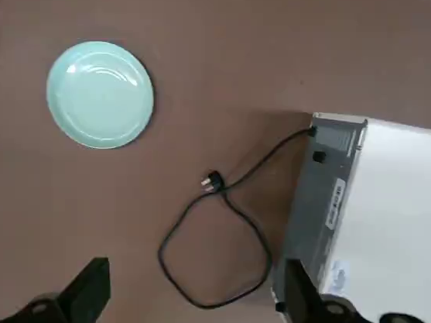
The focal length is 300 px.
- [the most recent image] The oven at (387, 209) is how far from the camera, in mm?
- ~389 mm
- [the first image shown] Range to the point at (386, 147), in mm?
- ~373 mm
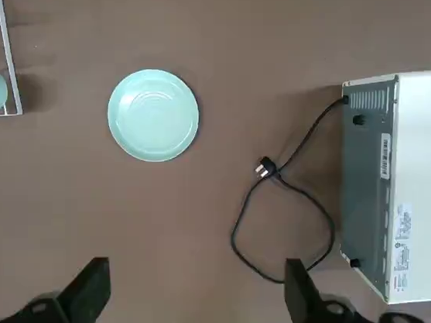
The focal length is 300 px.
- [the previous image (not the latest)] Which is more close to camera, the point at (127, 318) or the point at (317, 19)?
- the point at (317, 19)
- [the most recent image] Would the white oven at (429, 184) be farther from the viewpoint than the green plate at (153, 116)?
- no
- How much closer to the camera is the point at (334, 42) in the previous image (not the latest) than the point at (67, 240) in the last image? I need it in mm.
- 133 mm
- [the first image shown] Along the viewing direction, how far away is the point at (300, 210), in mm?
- ~542 mm
